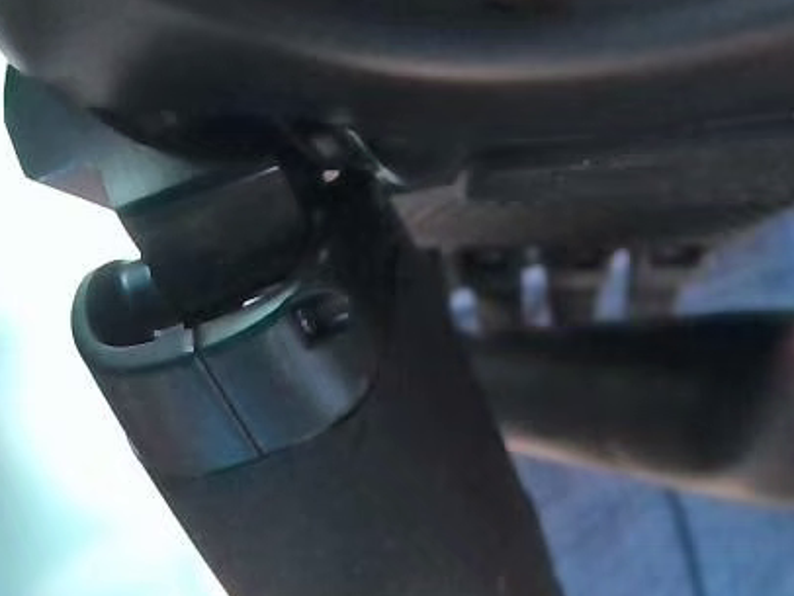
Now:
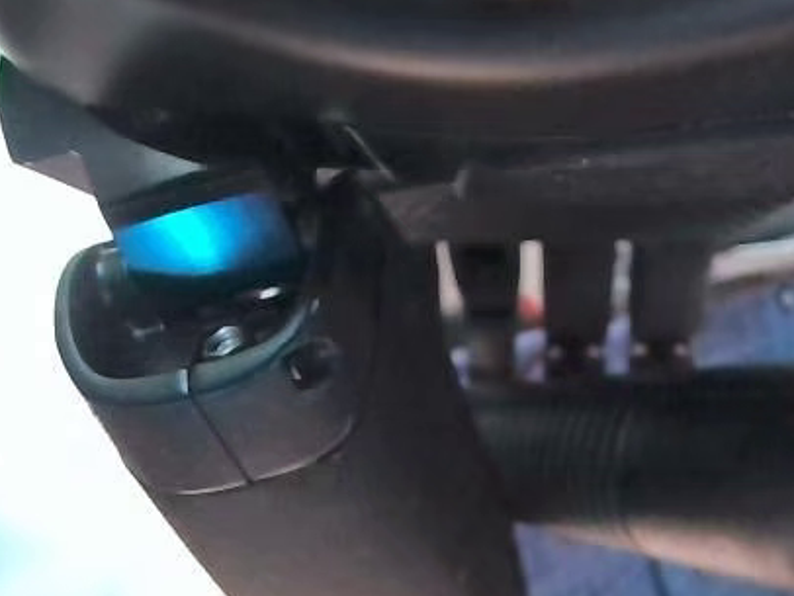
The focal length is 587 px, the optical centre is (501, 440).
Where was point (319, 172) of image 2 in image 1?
on the gripper
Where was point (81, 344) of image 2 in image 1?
on the gripper
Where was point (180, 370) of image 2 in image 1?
on the gripper
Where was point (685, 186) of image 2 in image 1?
on the gripper
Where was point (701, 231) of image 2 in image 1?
on the gripper
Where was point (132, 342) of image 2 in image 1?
on the gripper
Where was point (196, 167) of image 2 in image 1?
on the gripper
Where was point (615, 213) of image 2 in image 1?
on the gripper
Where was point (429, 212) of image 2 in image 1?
on the gripper
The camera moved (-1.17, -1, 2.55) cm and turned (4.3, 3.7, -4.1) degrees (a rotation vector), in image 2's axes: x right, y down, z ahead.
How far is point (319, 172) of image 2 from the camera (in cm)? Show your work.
Same point in image 1: it moves with the camera, so can't triangulate
Estimated depth ≈ 6.1 cm
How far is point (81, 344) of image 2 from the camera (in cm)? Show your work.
Same point in image 1: it moves with the camera, so can't triangulate
Estimated depth ≈ 6.0 cm
